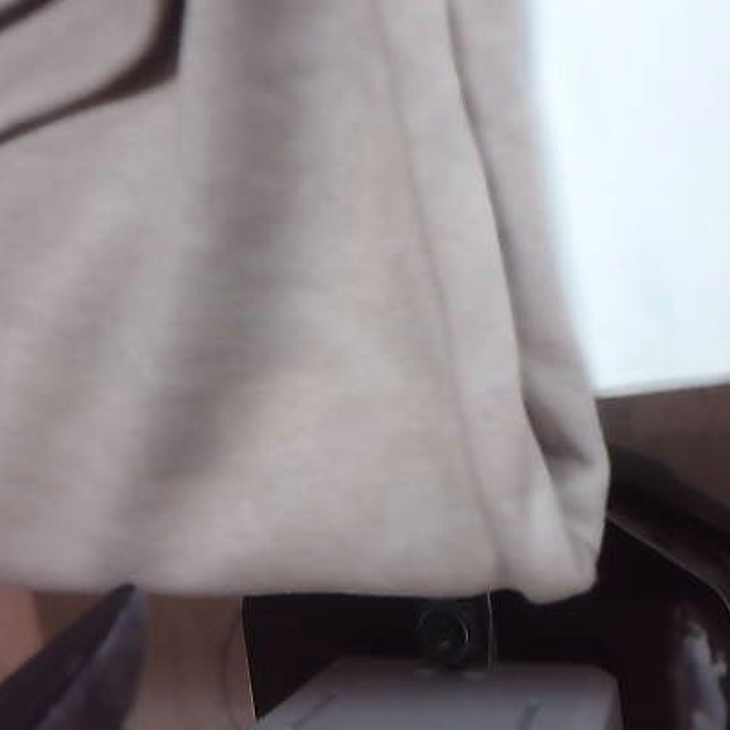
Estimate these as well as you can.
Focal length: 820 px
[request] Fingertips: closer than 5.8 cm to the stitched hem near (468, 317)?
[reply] Yes.
